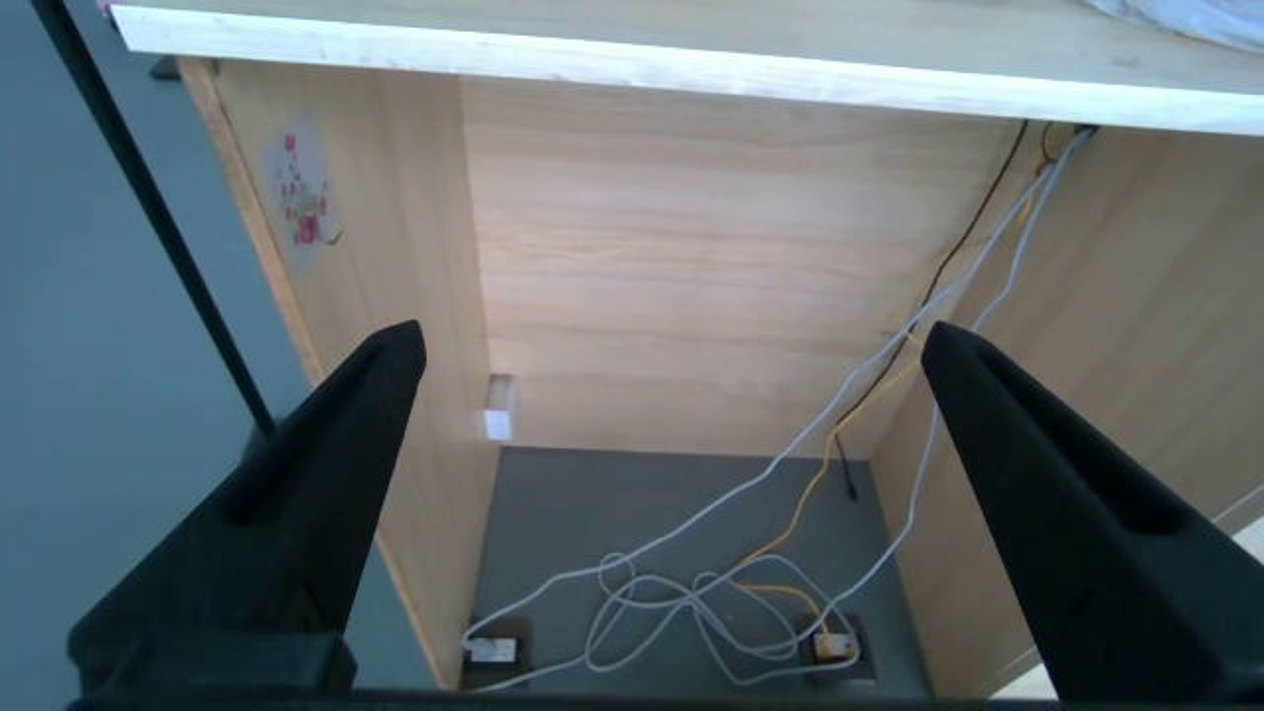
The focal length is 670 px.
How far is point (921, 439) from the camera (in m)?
1.157
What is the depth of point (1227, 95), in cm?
27.3
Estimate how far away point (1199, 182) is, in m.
0.674
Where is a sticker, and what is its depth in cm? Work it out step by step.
Pixel: (305, 224)
Edges: (284, 130), (313, 253)
Span in the image = √((313 − 284)² + (253 − 130)²) = 126 px
Actual span ≈ 7.1 cm
Depth = focal length × actual span / span in the image = 670 × 7.1 / 126 = 37.8 cm
